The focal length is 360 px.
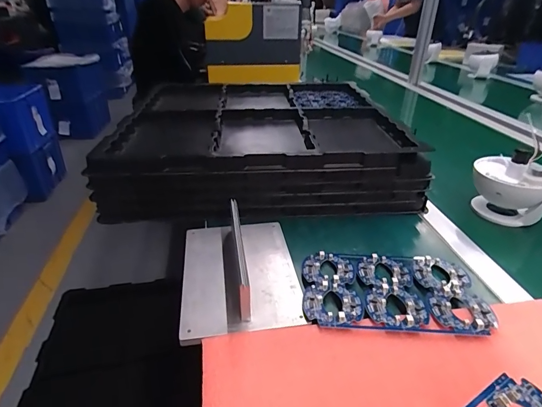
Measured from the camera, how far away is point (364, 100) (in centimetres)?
83.7

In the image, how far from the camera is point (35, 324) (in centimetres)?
130.5

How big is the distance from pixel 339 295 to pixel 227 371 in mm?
155

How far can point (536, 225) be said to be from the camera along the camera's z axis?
23.22 inches

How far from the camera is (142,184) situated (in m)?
0.533

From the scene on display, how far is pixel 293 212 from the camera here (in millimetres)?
585

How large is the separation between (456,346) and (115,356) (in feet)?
2.438

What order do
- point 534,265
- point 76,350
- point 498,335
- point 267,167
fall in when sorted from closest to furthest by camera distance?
point 498,335 → point 267,167 → point 534,265 → point 76,350

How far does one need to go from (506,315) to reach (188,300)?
35.1cm

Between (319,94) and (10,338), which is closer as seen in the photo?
(319,94)

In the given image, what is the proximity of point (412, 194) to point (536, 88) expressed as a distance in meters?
1.070

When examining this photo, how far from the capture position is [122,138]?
638 millimetres

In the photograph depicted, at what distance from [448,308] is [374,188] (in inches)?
8.84

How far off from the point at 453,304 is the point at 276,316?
201mm

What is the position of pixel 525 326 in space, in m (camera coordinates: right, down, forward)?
(0.264, 0.127, 0.372)

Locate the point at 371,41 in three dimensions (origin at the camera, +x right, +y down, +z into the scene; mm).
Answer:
(694, -1117, 2477)

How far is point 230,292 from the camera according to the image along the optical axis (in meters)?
0.434

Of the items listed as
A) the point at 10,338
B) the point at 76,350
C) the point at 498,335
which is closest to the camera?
the point at 498,335

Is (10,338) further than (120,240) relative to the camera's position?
No

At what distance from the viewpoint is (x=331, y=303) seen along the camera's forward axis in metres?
0.404

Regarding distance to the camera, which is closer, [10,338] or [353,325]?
[353,325]

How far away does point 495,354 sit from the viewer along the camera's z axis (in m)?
0.349

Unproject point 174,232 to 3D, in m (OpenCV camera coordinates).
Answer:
(-0.478, 0.143, 1.770)
